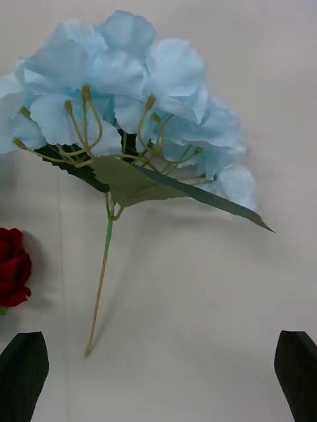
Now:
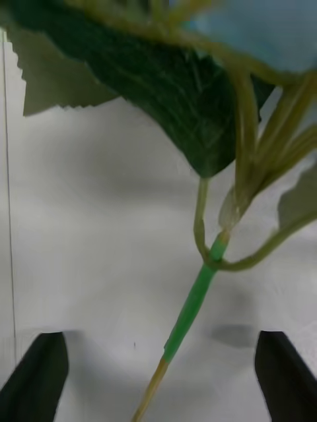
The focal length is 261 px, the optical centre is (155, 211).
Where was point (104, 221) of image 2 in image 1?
[95, 207]
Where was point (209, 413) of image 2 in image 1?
[142, 295]
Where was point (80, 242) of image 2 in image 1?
[86, 215]
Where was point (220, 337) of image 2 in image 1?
[145, 259]
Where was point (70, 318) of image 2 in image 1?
[83, 248]
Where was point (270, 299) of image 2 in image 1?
[165, 241]
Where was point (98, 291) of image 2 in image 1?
[94, 236]
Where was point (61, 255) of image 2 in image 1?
[79, 221]
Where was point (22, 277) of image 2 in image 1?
[64, 231]
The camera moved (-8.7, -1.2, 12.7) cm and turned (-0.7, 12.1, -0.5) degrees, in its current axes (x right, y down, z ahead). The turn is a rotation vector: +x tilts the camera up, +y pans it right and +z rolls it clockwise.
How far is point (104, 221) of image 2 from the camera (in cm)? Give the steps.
Match in image 1: (95, 207)
Lens distortion: small
Corrected for the turn = (95, 207) rotated by (0.7, -12.1, 0.5) degrees = (33, 203)
Shift in x = 33 - 104 = -71 px
Pixels from centre = 33 - 155 = -122 px
Depth = (focal length * move right - pixels from centre * move ahead) / shift = (261 * (-8.7) - (-122) * 12.7) / (-71) = (-2270.7 - (-1549.4)) / (-71) = -721.3 / (-71) = 10.2 cm
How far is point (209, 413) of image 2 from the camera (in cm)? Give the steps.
Match in image 1: (142, 295)
Lens distortion: small
Corrected for the turn = (142, 295) rotated by (0.7, -12.1, 0.5) degrees = (85, 294)
Shift in x = 85 - 209 = -124 px
Pixels from centre = 85 - 155 = -70 px
Depth = (focal length * move right - pixels from centre * move ahead) / shift = (261 * (-8.7) - (-70) * 12.7) / (-124) = (-2270.7 - (-889)) / (-124) = -1381.7 / (-124) = 11.1 cm
